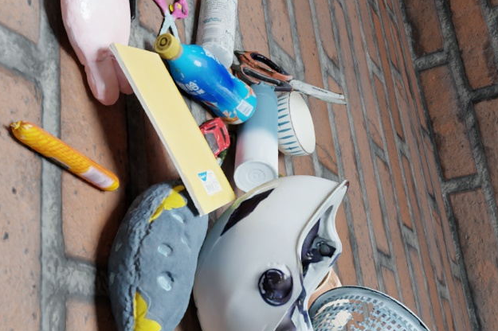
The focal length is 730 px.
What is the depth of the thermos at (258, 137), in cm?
111.8
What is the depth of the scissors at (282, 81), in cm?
125.8
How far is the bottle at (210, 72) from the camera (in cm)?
102.5
